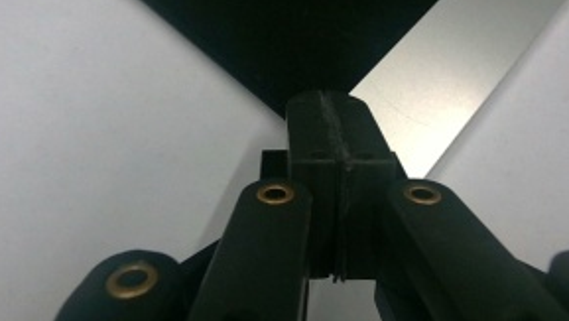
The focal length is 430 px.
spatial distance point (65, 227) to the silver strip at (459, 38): 0.121 m
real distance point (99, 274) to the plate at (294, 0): 0.092 m
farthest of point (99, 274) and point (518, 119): point (518, 119)
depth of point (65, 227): 0.102 m
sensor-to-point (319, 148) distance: 0.082 m
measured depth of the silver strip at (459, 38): 0.129 m
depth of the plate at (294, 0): 0.123 m
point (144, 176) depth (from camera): 0.107 m
